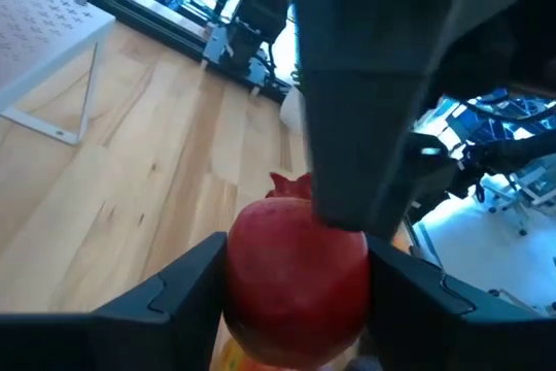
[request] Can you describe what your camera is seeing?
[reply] A red pomegranate sits between the dark gripper fingers above a light wooden surface, with a white perforated object at the upper left and a bluish room with equipment in the background.
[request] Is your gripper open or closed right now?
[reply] Your gripper is partly open, with its fingers on either side of a round red object.
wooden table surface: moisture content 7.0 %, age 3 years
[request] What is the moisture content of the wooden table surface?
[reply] 7.0 %
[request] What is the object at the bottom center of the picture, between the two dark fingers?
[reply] It is a red pomegranate.
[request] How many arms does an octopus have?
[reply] An octopus has eight arms.
